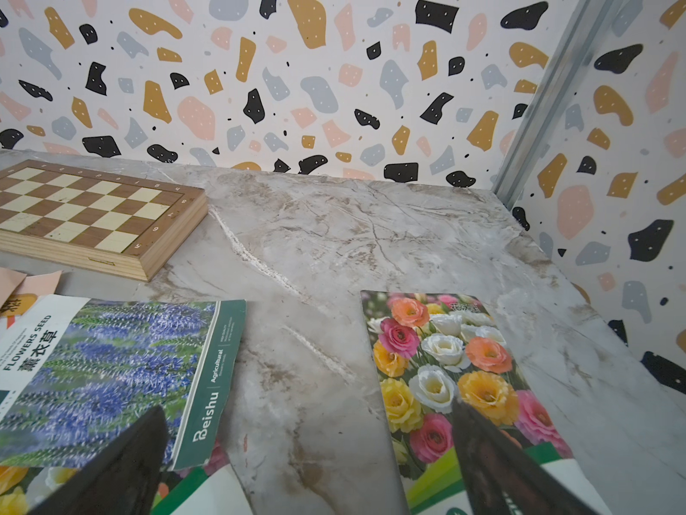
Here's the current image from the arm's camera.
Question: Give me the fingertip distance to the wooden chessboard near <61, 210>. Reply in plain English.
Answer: Distance from the claw tips to the wooden chessboard near <61, 210> is estimated at 33.0cm.

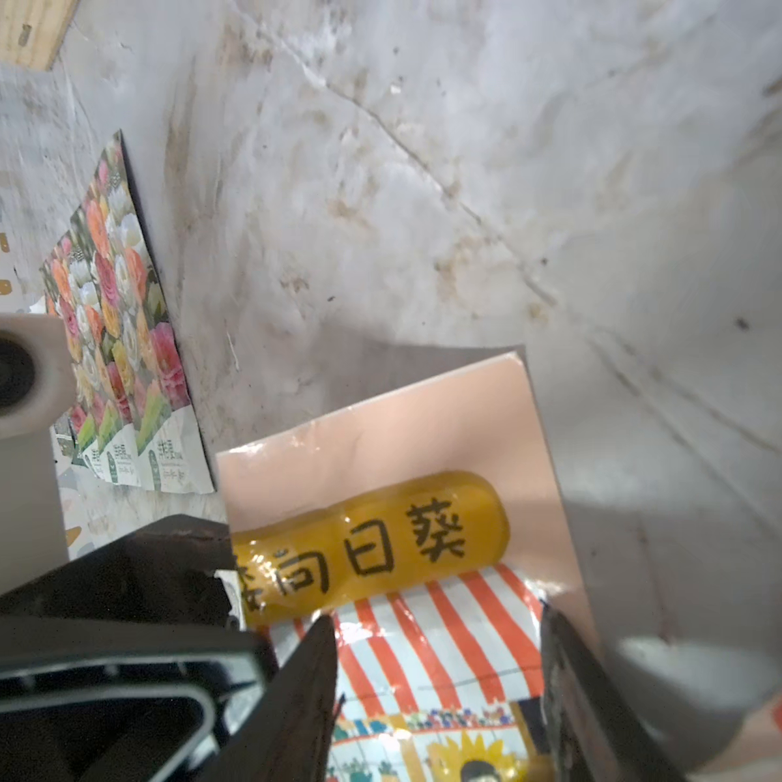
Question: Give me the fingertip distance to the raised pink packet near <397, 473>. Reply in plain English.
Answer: Distance from the claw tips to the raised pink packet near <397, 473> is estimated at 3.5cm.

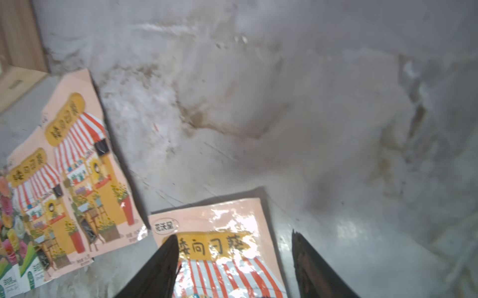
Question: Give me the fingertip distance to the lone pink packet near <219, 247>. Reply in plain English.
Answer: Distance from the claw tips to the lone pink packet near <219, 247> is estimated at 5.0cm.

